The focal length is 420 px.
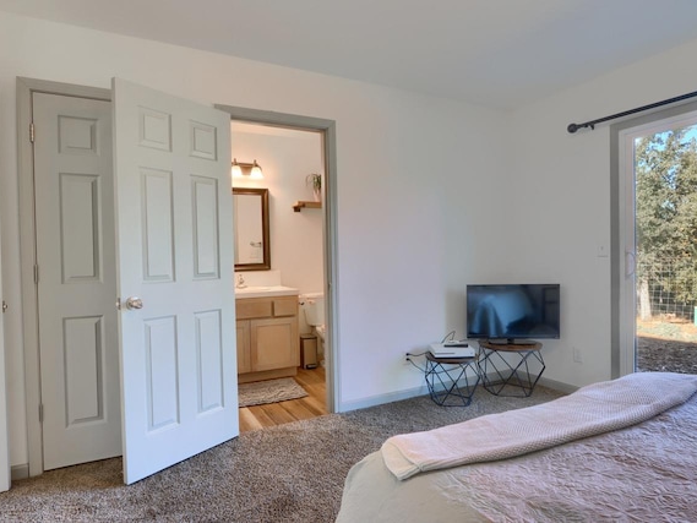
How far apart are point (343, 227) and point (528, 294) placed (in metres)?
1.60

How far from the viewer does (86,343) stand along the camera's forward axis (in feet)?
7.60

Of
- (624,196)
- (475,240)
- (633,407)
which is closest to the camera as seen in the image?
(633,407)

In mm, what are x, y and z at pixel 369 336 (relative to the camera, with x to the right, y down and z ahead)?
(157, 562, 3146)

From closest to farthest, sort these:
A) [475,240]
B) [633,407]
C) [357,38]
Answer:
[633,407] → [357,38] → [475,240]

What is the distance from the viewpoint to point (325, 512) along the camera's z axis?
1831 mm

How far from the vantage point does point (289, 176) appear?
4622 millimetres

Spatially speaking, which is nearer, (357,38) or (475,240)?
(357,38)

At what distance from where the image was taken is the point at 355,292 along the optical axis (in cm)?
309

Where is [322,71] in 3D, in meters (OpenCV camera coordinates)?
(-0.18, -1.33, 2.92)

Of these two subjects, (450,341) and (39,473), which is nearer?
(39,473)

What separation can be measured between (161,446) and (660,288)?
3.26m

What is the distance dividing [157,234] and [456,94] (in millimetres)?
2539

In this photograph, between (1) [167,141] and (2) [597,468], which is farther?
(1) [167,141]

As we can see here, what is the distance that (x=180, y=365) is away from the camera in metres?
2.33

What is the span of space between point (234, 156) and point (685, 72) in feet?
12.2

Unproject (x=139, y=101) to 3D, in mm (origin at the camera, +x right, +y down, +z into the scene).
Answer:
(-1070, -820, 2140)

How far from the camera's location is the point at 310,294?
4544 millimetres

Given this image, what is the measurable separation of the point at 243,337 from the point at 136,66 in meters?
2.25

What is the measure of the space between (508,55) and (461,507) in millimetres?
2739

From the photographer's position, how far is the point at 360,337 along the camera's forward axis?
311 cm

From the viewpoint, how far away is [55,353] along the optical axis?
7.37 ft

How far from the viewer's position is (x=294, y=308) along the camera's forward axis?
3966 mm
